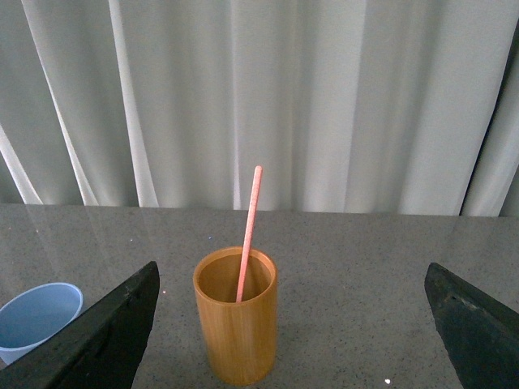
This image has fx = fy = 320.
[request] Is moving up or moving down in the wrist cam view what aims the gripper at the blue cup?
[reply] Down
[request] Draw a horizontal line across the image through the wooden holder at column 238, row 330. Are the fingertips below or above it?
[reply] Above
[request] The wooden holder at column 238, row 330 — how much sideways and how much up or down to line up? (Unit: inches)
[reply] Left: 1.1 inches / down: 7.3 inches
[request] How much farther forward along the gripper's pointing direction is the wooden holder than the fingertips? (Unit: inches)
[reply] 4.8 inches
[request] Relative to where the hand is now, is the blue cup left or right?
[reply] Left
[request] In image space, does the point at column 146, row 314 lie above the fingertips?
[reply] No
